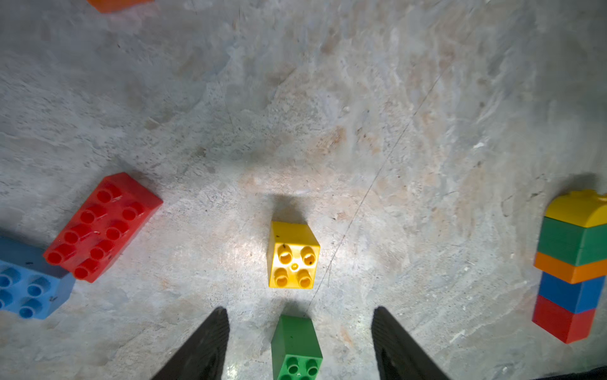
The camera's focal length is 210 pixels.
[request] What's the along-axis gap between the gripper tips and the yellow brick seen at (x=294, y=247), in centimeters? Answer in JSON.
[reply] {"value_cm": 5}
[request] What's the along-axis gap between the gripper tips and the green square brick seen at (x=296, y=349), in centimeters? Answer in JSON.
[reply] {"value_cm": 4}
